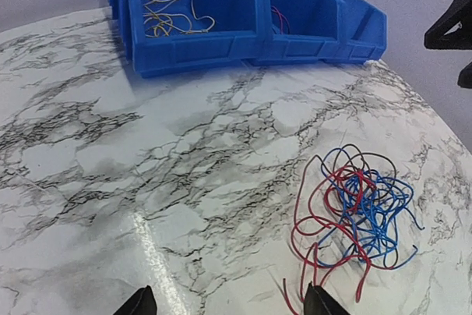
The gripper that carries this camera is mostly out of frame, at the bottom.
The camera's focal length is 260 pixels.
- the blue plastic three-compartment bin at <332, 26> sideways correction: right: 15.8 centimetres
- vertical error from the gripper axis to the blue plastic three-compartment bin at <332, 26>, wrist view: up: 13.6 centimetres
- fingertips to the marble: 14.5 centimetres
